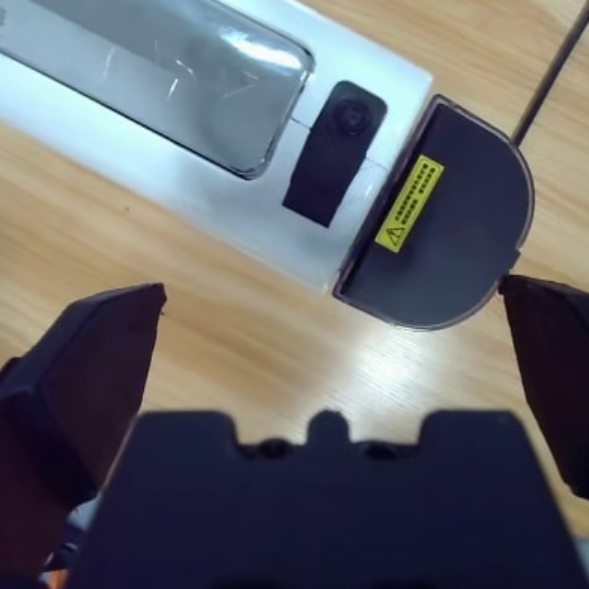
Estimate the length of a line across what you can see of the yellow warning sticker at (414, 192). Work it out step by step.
Actual span ≈ 4.5 cm
Edges: (385, 246), (432, 161)
Apparent span = √((432 − 385)² + (246 − 161)²) = 97 px
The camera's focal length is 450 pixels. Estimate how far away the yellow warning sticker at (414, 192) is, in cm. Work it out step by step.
Distance = focal length × actual span / apparent span = 450 × 4.5 / 97 = 20.9 cm
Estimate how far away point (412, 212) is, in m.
0.212
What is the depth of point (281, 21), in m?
0.159
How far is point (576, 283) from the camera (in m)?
0.379
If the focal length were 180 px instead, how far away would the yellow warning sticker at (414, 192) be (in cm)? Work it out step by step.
Distance = focal length × actual span / apparent span = 180 × 4.5 / 97 = 8.4 cm
